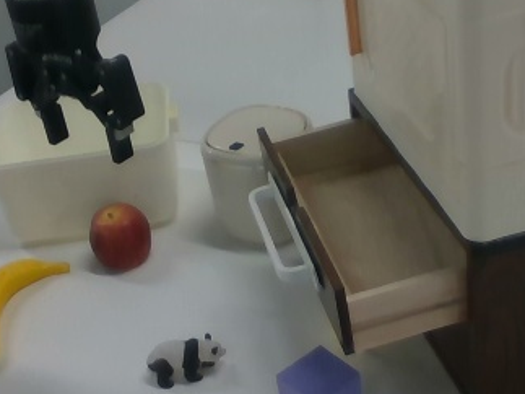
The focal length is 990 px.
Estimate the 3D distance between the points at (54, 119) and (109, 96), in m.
0.118
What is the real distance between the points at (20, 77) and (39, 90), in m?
0.033
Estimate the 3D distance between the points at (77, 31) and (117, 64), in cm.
4.4
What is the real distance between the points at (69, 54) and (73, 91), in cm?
3.4
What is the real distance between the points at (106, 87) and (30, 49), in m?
0.074
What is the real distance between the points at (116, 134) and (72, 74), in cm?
6.6
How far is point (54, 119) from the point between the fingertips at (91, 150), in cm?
5.1
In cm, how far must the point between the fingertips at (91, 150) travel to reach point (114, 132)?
6.0
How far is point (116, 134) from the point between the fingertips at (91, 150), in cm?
6.1
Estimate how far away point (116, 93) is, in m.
0.862
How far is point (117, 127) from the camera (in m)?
0.892
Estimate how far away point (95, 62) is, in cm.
87.0
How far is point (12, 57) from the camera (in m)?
0.931
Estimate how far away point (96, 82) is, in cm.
89.6
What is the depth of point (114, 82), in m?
0.859
